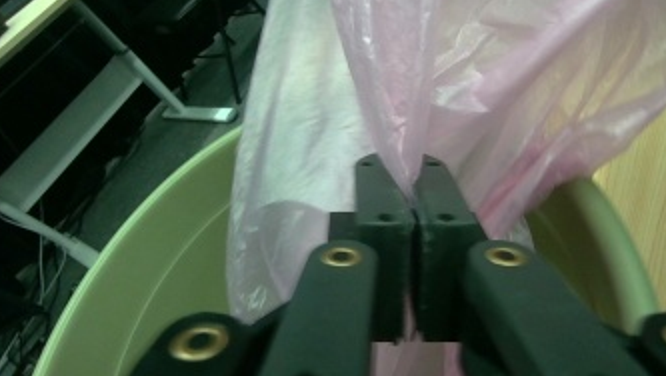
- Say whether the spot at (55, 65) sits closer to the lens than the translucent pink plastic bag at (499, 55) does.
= No.
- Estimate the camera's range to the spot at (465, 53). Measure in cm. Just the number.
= 11
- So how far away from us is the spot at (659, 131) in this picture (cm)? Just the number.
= 32
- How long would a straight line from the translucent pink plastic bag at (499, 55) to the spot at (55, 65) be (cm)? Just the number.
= 204
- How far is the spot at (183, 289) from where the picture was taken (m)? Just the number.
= 0.23
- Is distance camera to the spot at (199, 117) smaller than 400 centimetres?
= Yes.
